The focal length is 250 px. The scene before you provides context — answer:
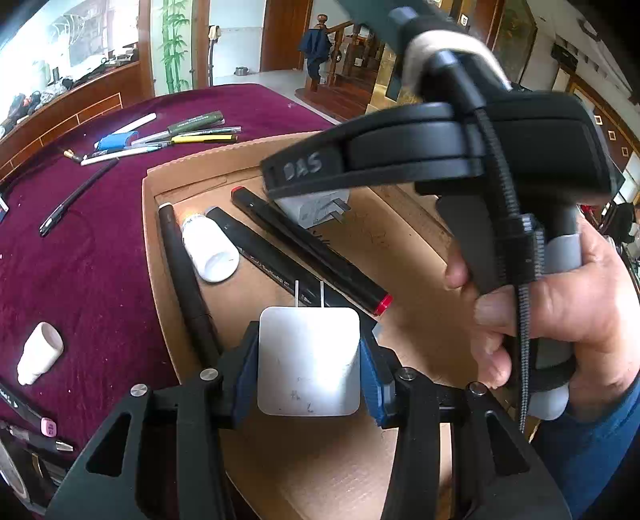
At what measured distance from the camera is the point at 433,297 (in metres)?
0.164

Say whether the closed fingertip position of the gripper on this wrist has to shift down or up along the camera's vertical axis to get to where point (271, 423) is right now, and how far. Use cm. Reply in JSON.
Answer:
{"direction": "down", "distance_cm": 4.8}

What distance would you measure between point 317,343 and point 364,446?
0.070 m

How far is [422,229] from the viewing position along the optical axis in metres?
0.199

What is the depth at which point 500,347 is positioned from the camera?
0.079 m

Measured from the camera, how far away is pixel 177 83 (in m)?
0.831

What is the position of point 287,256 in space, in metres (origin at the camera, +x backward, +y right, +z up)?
(-0.156, -0.013, 0.004)

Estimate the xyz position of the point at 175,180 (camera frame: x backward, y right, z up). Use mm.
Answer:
(-177, -109, 68)

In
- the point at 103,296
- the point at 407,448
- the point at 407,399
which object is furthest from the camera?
the point at 103,296

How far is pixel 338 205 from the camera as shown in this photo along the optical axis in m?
0.186

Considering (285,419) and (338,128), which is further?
(285,419)

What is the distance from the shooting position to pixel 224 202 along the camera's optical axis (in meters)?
0.193

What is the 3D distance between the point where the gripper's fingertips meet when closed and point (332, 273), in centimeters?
3.7

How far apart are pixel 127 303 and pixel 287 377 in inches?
4.84

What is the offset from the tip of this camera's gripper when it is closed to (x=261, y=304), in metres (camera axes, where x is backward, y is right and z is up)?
(-0.015, -0.027, 0.009)

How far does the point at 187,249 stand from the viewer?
140 millimetres

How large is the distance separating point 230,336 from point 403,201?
18.0cm

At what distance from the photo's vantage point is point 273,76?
3.354 meters

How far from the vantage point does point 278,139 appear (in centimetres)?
20.6

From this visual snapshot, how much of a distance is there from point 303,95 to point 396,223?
320.0 cm

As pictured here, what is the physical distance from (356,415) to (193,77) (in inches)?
52.45

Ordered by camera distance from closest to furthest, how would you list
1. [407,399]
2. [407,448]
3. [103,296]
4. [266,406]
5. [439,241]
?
[407,448]
[407,399]
[266,406]
[103,296]
[439,241]

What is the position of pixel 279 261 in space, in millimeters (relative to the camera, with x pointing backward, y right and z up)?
(-153, -17, 1)

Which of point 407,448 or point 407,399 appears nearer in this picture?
point 407,448

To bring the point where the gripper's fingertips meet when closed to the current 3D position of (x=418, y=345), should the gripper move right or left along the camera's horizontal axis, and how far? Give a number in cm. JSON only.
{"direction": "right", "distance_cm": 7.1}

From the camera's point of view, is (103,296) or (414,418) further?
(103,296)

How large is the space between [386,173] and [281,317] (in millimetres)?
73
